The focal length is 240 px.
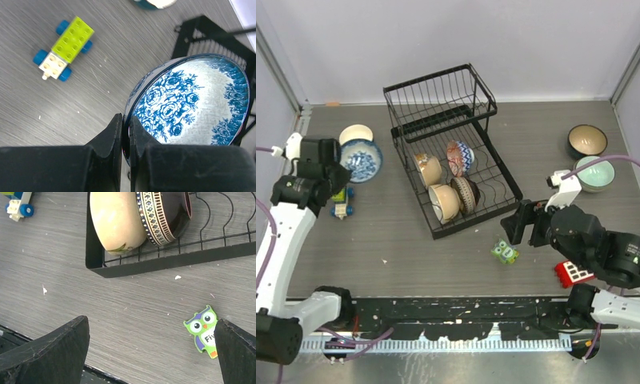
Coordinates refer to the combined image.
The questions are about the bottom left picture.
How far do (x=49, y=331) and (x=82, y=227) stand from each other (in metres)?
0.219

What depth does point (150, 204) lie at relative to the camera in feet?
1.043

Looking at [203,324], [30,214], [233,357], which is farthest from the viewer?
[30,214]

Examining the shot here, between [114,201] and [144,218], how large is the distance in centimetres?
5.1

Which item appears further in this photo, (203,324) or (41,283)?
(41,283)

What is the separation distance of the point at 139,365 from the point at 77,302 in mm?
171

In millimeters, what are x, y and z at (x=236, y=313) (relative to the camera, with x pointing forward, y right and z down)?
(345, 162, 39)

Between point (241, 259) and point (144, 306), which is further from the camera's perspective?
point (144, 306)

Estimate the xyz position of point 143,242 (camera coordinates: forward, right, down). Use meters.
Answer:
(0.387, 0.025, -0.072)

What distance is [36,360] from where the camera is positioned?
88 millimetres

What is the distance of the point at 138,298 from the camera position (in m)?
0.422

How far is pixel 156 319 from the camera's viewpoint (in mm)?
399

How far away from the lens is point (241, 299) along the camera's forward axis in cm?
34.6

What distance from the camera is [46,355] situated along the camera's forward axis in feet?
0.310

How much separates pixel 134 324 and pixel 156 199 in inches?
8.10

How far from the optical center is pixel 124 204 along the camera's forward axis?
0.342 m

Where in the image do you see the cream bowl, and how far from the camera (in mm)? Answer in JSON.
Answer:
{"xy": [115, 216], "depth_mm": 341}

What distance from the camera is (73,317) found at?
0.473 metres
